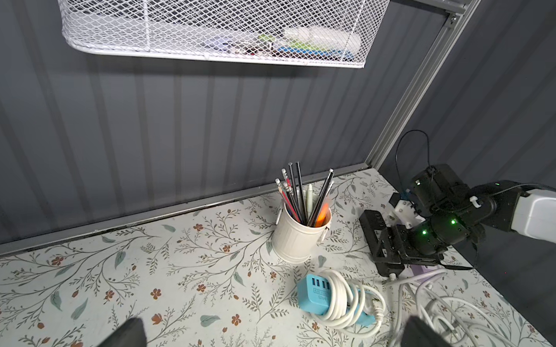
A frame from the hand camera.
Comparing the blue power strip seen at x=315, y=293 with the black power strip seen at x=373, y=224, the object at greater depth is the black power strip.
